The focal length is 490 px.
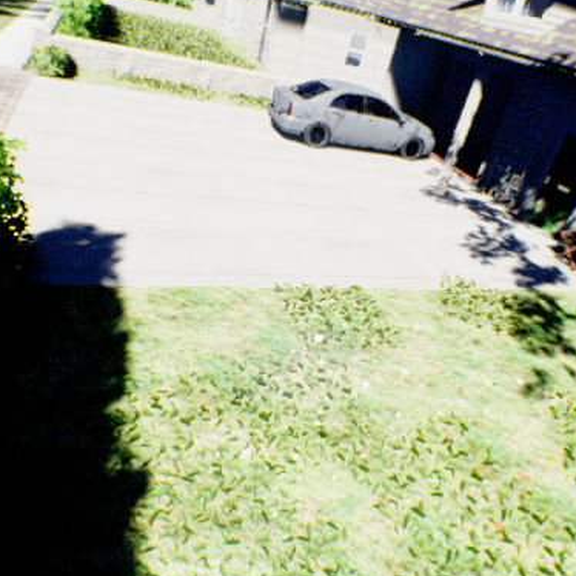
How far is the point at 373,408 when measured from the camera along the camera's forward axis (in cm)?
517

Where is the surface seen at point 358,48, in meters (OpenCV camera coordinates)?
(5.38, -18.46, 36.47)

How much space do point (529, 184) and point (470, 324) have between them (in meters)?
6.30

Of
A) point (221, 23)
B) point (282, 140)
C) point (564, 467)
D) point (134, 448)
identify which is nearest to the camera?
point (134, 448)

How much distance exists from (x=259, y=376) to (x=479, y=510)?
2.32 meters

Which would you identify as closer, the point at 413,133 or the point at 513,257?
the point at 513,257

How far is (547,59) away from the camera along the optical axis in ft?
30.5

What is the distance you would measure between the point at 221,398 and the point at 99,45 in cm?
1380

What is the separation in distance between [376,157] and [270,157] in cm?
364

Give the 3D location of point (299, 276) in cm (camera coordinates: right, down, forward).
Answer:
(17, -19, 707)

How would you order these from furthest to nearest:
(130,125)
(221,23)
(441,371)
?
1. (221,23)
2. (130,125)
3. (441,371)

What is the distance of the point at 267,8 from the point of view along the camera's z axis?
2381 cm

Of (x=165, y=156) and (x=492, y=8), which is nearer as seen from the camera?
(x=165, y=156)

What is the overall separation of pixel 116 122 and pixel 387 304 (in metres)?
7.86

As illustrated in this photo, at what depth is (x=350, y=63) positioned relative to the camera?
110 ft

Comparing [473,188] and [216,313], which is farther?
[473,188]

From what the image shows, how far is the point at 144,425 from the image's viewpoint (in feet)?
14.4

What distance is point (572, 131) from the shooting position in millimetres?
10456

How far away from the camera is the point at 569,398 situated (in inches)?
238

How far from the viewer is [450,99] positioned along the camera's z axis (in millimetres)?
16001

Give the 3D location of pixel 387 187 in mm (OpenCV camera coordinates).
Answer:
(2358, -2419, 11498)

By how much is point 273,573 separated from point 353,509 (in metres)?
0.89

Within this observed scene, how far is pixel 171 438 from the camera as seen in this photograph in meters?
4.33
